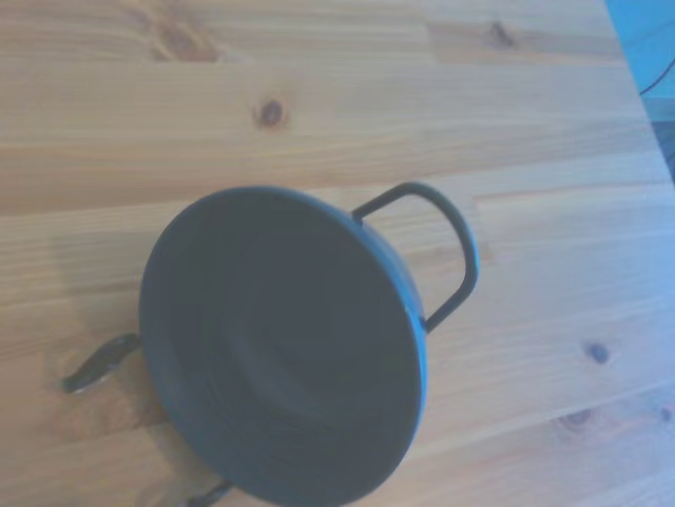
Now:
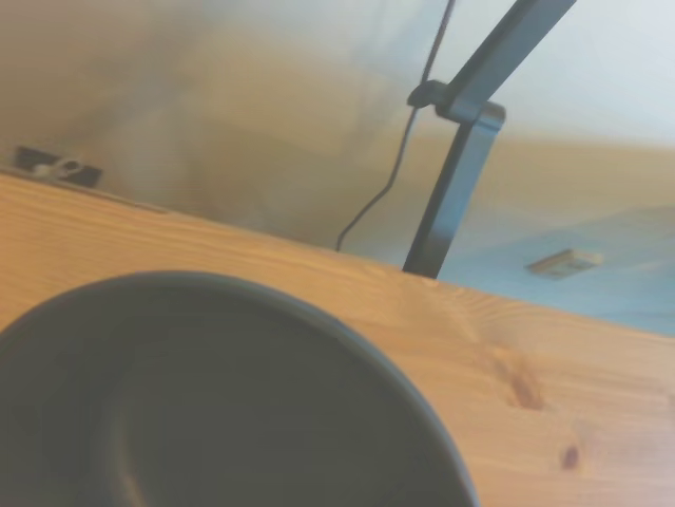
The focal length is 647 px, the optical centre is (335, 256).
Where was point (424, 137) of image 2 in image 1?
out of view
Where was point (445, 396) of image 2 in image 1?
[44, 59]
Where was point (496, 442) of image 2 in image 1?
[140, 105]
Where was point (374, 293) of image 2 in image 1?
out of view
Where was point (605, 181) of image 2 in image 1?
out of view
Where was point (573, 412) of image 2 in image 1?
[266, 58]
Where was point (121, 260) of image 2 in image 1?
out of view
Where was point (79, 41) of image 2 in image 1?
out of view
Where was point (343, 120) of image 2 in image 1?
out of view
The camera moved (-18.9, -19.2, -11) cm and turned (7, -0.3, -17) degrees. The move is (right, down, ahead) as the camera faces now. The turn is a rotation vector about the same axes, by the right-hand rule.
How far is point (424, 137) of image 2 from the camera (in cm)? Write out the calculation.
In image 1: out of view, so can't triangulate
Estimated depth ≈ 77.6 cm
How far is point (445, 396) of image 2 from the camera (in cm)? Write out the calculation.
In image 1: (44, 59)
Lens distortion: small
Corrected for the turn = (44, 59) rotated by (-7, 0.3, 17) degrees = (115, 70)
Shift in x = 115 - 445 = -330 px
Pixels from centre = 115 - 335 = -220 px
Depth = (focal length · move right - pixels from centre · move ahead) / shift = (647 · (-18.9) - (-220) · (-11)) / (-330) = (-12228.3 - 2420) / (-330) = -14648.3 / (-330) = 44.4 cm
